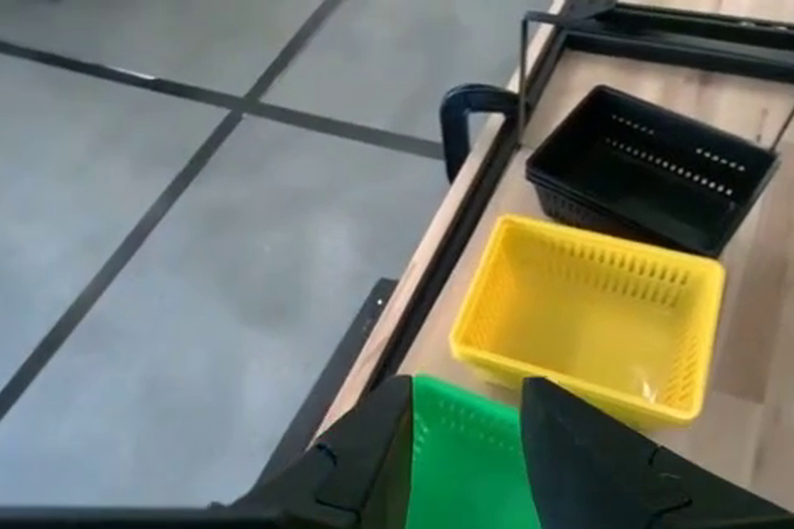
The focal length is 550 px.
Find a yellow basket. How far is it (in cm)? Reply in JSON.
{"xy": [589, 314], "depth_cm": 42.0}
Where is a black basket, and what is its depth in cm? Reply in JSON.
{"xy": [643, 176], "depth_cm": 47.7}
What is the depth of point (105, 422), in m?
1.454
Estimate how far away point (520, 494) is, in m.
0.368
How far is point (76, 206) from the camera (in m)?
1.905
